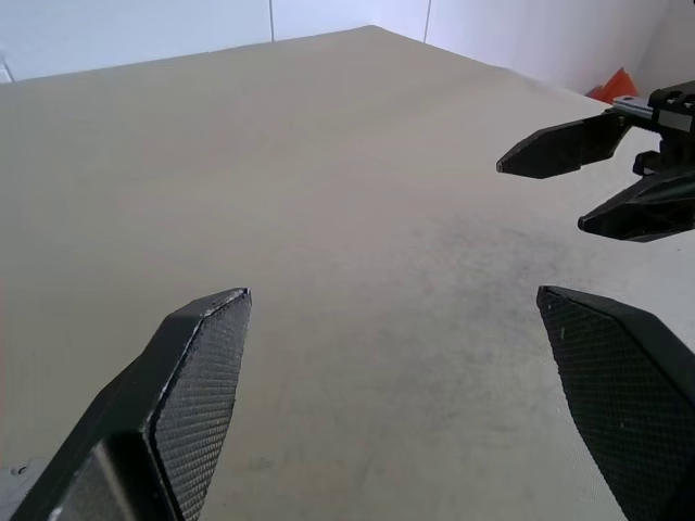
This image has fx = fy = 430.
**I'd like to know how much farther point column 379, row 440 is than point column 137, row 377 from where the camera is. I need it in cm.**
Around 14.0 centimeters deeper.

